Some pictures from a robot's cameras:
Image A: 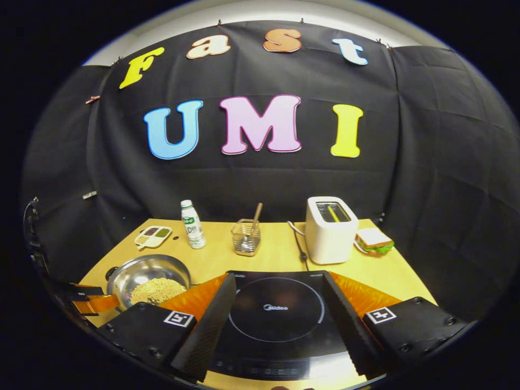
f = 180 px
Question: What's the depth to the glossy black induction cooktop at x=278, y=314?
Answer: ~274 millimeters

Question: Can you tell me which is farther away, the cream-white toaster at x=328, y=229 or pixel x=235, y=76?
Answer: pixel x=235, y=76

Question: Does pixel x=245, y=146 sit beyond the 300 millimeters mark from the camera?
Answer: yes

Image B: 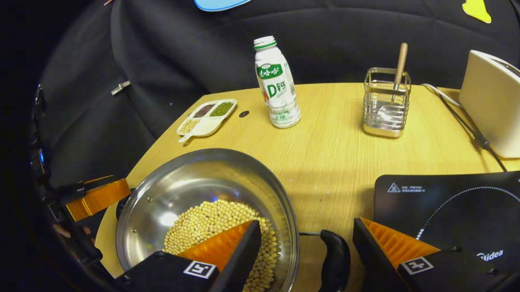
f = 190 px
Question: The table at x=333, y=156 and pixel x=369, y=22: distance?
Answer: ~512 millimeters

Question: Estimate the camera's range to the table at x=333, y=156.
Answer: ~284 millimeters

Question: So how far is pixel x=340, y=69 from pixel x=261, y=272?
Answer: ~657 millimeters

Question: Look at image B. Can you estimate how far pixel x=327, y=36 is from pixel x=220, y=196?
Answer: ~590 millimeters

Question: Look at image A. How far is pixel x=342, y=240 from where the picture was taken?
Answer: ~434 millimeters

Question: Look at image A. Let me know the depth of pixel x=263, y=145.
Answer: ~826 millimeters

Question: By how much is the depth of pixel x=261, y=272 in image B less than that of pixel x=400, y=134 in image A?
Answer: 579 millimeters

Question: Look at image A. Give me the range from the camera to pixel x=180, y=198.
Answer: ~914 millimeters

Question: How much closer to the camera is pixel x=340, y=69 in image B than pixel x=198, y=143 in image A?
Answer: 276 millimeters

